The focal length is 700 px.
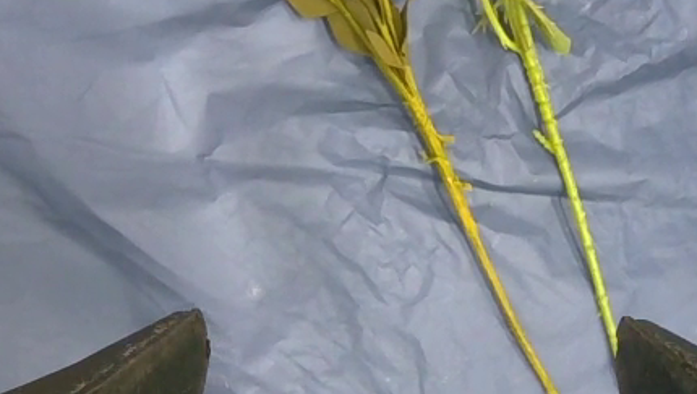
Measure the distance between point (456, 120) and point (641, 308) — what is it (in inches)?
5.52

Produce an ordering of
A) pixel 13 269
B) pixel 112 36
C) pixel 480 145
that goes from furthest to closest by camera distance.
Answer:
pixel 480 145 > pixel 112 36 > pixel 13 269

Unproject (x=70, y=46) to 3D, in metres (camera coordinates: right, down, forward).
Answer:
(-0.114, -0.062, 0.308)

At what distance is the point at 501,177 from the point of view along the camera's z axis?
0.336 meters

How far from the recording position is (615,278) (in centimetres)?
34.9

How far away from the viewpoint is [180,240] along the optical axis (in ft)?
1.020

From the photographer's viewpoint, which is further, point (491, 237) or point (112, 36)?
point (491, 237)

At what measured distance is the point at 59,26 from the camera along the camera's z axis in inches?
12.10

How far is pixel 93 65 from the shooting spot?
1.015 ft

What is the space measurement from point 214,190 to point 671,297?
24.0 centimetres

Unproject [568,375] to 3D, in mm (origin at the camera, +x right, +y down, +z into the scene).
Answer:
(113, 91, 344)

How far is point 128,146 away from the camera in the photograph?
31.1 centimetres

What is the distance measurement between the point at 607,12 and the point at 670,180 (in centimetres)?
9.4

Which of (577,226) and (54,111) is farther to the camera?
(577,226)

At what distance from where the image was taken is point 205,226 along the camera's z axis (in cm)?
31.3

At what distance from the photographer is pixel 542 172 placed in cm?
33.9

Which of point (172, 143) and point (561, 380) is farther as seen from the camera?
point (561, 380)

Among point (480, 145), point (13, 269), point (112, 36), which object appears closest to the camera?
point (13, 269)

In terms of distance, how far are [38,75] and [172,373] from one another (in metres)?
0.214

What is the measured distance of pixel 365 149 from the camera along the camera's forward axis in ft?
1.074

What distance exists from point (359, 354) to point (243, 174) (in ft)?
0.319

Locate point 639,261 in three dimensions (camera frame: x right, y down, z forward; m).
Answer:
(0.153, 0.034, 0.352)

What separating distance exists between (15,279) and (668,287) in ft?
1.010
